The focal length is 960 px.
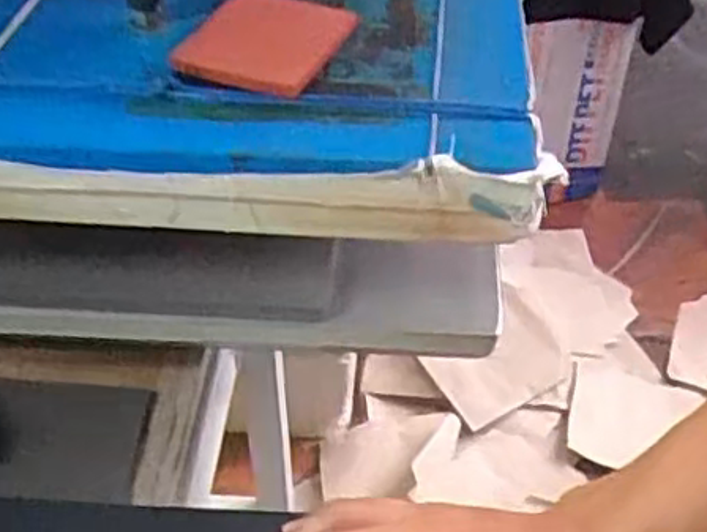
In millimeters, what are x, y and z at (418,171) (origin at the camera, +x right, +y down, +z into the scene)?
(33, -48, 491)

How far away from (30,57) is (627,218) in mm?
1874

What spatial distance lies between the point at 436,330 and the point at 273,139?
172 mm

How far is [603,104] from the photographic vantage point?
209.8 centimetres

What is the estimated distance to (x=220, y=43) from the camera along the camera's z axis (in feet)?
1.811

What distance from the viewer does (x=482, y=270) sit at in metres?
0.586

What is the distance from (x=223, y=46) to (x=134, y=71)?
0.167 ft

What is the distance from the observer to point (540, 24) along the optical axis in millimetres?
1804

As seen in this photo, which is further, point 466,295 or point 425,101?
point 466,295

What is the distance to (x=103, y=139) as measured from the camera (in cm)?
51.0

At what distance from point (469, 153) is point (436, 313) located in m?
0.136

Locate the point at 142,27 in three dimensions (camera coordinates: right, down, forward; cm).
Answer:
(-12.4, -14.0, 58.4)

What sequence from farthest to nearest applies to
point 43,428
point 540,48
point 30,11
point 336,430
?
point 540,48, point 336,430, point 43,428, point 30,11

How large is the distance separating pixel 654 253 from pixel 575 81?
42.4 centimetres

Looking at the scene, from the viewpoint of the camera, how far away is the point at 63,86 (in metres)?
0.535

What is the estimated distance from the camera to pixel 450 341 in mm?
603

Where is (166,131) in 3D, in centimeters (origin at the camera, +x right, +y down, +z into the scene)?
(-9.8, -7.0, 51.5)

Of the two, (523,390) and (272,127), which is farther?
(523,390)

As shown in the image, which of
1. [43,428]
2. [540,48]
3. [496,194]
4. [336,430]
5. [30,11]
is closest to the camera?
[496,194]

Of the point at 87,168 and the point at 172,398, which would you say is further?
the point at 172,398

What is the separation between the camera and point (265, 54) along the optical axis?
0.546 metres

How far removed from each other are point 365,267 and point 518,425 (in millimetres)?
1164

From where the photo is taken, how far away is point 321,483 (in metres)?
1.672
